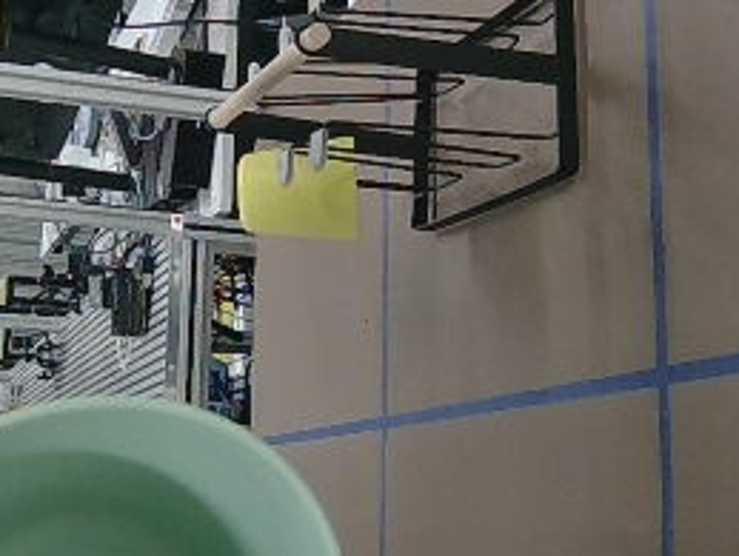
The camera depth at the surface at 717,7 is 704 mm.
The depth of the surface at 577,297 is 816 mm.
The picture puts the surface at 646,429 at a depth of 740 mm.
